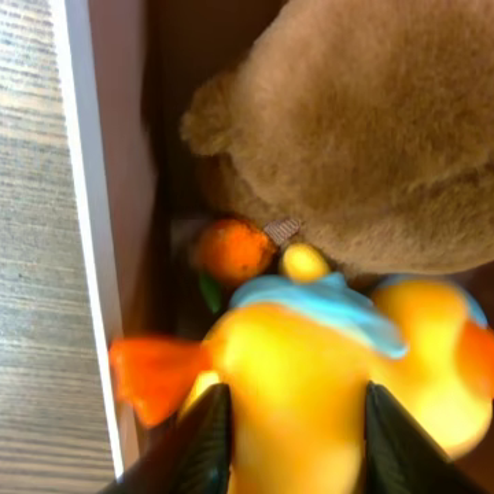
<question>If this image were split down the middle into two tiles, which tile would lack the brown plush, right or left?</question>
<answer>left</answer>
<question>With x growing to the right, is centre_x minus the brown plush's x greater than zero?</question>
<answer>no</answer>
